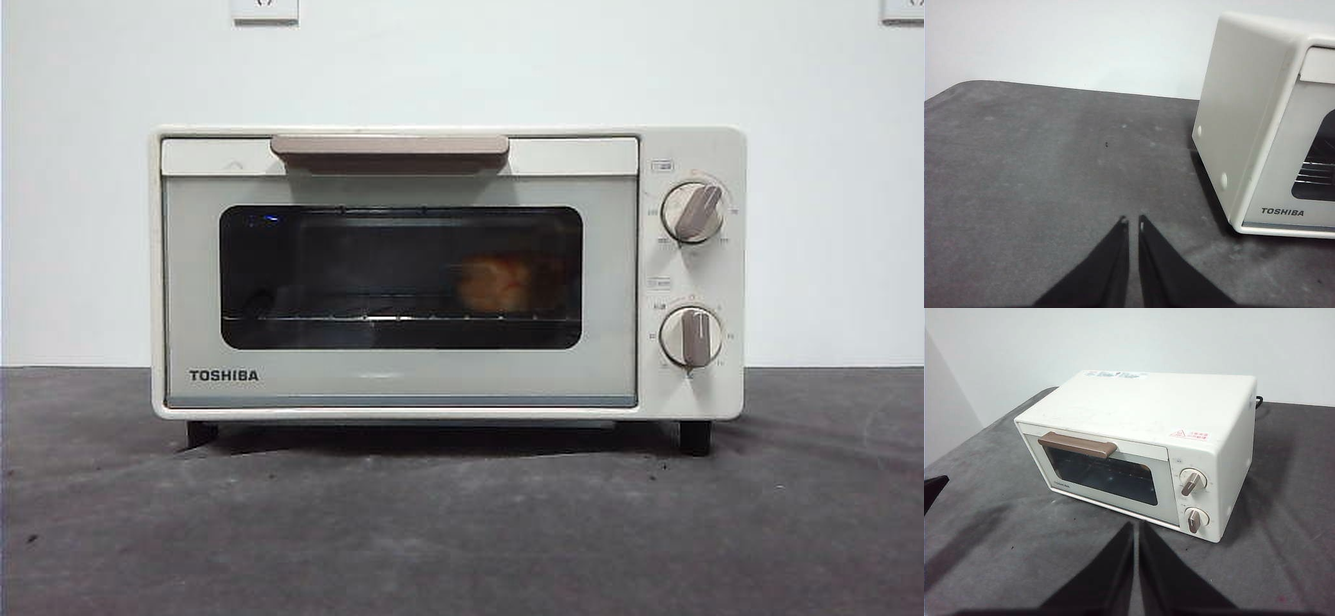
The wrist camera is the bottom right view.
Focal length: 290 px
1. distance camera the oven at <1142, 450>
It's 15.6 inches away.
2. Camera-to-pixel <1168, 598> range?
I'd say 2.7 inches.
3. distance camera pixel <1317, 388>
I'd estimate 27.6 inches.
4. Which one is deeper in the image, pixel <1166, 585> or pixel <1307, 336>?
Probably pixel <1307, 336>.
